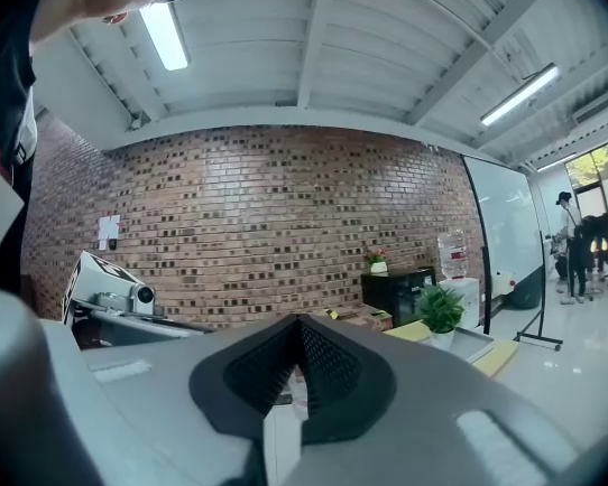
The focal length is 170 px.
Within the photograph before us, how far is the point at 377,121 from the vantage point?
5.267 feet

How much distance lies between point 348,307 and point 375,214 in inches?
32.35

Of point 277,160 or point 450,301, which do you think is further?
point 277,160

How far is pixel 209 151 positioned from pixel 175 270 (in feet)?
3.412

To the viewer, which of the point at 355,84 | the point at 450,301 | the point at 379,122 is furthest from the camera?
the point at 379,122

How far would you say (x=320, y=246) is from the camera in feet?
4.302

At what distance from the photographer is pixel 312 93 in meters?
1.458

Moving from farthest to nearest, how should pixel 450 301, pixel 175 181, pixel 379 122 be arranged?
pixel 379 122 > pixel 175 181 > pixel 450 301

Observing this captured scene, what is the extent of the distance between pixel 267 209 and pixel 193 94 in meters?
1.550

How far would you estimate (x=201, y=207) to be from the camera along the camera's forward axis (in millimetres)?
1200

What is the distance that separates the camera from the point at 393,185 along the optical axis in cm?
149.6

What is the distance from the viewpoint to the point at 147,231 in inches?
43.46

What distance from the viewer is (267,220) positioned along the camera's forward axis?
1.273 meters

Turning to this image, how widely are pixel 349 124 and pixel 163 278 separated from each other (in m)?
2.247

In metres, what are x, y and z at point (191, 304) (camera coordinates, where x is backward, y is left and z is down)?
(-1.111, 0.844, 0.470)

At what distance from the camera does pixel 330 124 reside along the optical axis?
4.878 ft

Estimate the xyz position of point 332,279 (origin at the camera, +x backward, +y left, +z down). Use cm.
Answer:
(-129.6, -22.1, 28.4)

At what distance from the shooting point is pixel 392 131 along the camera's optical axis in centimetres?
161.5

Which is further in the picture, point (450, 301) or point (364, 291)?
point (364, 291)

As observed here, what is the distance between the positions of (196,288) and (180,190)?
2.643ft

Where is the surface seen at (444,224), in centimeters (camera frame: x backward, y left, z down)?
(-155.5, -155.9, -18.4)

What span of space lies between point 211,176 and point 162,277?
2.972ft

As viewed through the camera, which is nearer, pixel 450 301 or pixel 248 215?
pixel 450 301
